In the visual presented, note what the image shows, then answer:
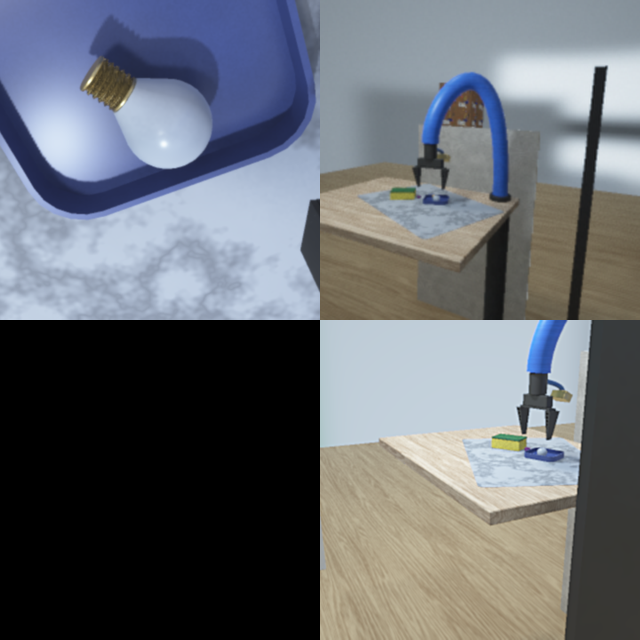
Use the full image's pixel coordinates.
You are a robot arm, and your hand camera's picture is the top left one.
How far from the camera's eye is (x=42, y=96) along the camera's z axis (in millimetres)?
153

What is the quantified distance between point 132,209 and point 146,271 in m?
0.030

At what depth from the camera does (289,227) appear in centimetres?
18.8

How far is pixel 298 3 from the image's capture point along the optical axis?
14.8 centimetres

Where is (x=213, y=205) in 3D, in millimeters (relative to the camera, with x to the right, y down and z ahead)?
(19, 17, 181)

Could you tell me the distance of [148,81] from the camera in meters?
0.139

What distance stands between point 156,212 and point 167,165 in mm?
43

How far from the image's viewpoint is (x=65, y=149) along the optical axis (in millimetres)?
163

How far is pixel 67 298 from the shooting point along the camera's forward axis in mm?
198

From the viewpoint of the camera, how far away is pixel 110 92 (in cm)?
13.6

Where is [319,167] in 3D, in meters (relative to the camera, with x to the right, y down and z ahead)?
(0.057, 0.003, 0.177)

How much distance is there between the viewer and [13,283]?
0.632 feet

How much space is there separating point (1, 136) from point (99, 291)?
0.083m

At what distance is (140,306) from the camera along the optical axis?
0.665ft

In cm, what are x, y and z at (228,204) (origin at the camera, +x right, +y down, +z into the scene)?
(2.5, 1.6, 18.1)

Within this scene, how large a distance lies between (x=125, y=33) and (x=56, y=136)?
0.041 metres
